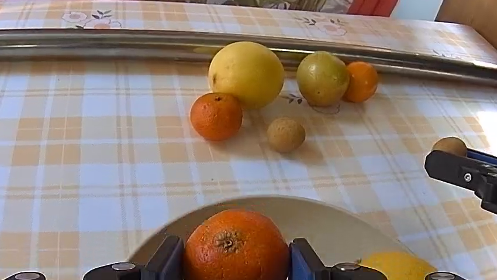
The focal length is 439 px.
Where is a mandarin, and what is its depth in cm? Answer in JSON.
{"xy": [217, 117], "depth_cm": 30.9}
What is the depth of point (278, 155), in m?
0.328
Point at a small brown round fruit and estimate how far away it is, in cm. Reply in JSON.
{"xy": [285, 135], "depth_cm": 31.8}
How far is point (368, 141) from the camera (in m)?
0.362
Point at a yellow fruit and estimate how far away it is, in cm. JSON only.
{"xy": [397, 269], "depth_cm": 20.4}
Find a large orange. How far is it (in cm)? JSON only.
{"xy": [236, 260], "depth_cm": 12.3}
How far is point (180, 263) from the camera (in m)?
0.129
